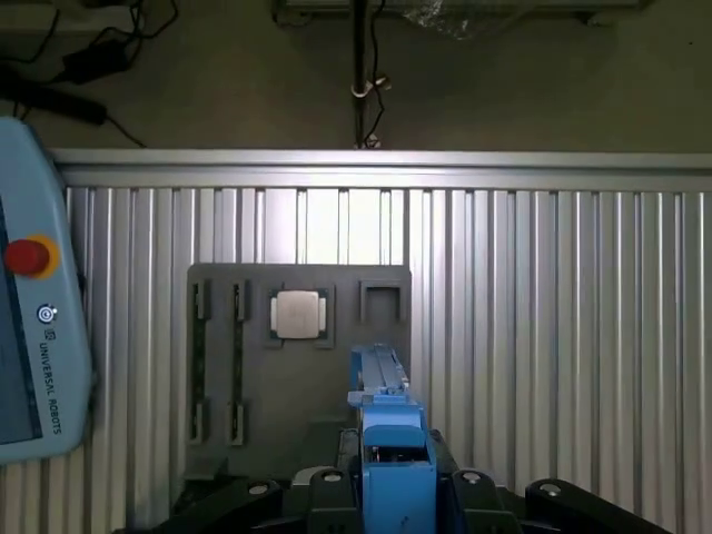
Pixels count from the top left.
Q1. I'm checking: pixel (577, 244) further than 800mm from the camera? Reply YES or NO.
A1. NO

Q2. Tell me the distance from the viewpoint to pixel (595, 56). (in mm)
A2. 1250mm

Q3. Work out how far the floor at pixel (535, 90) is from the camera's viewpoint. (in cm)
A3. 123.7cm

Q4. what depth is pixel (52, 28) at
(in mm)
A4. 1233mm

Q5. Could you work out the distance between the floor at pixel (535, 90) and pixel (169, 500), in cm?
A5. 130.3cm

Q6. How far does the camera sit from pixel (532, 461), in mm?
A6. 405mm

